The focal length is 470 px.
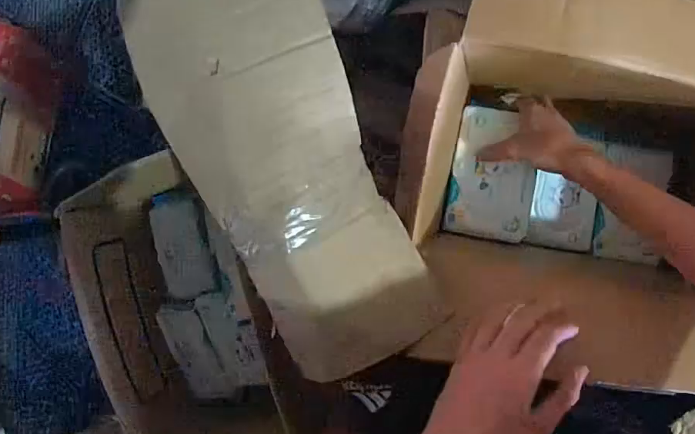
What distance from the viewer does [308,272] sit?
0.356 meters

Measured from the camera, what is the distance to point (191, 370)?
686mm

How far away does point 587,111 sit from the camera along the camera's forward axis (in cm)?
53.2

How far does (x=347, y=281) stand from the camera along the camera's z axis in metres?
0.358

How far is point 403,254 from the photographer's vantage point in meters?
0.377

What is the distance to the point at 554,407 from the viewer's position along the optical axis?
0.289 m

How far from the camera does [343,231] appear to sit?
0.363m
